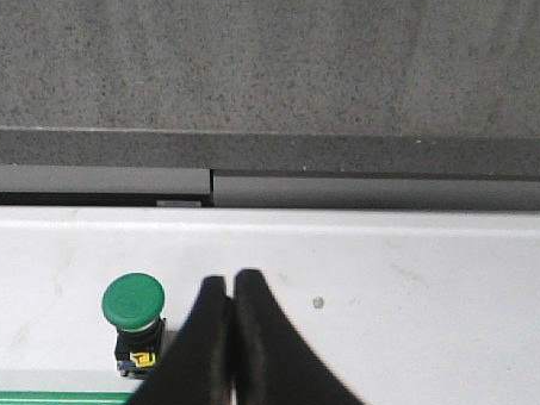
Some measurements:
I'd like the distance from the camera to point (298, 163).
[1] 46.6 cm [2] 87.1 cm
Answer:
1
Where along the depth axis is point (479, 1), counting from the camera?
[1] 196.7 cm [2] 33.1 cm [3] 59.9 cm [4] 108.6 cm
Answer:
3
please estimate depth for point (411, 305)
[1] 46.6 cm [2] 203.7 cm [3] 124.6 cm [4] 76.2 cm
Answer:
1
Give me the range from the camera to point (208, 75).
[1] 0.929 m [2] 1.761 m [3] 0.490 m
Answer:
3
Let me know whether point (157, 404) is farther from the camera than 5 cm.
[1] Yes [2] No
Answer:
1
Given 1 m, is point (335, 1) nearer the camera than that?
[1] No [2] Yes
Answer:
2
